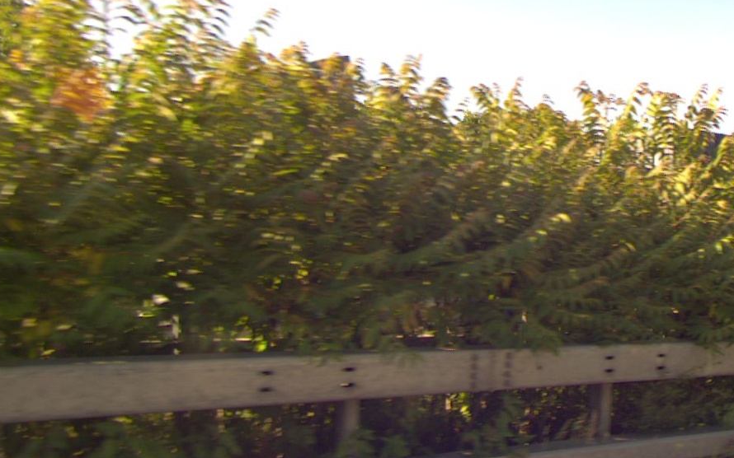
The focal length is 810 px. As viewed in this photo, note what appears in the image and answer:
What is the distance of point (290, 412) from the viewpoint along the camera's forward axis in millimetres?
3420

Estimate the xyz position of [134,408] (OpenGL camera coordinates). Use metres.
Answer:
(-0.80, -0.60, -2.93)

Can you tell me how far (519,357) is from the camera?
11.7 feet

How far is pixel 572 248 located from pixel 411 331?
0.90m

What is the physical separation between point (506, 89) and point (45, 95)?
2859 millimetres

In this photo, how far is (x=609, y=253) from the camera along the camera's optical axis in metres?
4.16

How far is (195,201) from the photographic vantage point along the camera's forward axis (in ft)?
10.5

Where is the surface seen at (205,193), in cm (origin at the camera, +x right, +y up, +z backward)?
(-64, 13, -342)

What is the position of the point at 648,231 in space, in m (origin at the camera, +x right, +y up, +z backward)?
(1.46, -0.01, -4.07)

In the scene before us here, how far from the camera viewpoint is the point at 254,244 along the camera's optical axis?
11.0 ft

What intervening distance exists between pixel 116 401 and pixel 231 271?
66 cm

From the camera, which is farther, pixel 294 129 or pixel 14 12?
pixel 14 12

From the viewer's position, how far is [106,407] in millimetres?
2872

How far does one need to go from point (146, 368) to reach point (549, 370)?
5.66ft

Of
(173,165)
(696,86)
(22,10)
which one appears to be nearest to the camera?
(173,165)

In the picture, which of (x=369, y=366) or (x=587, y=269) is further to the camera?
(x=587, y=269)

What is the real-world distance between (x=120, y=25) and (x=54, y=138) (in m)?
0.76

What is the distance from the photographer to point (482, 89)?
5.28m

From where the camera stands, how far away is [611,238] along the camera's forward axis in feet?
13.1

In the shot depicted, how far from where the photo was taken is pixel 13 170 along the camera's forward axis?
3018 millimetres

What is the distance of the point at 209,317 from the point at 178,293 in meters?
0.15

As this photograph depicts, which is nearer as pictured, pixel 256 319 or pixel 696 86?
pixel 256 319

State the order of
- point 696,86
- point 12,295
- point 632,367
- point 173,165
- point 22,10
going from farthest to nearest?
point 696,86, point 632,367, point 22,10, point 173,165, point 12,295
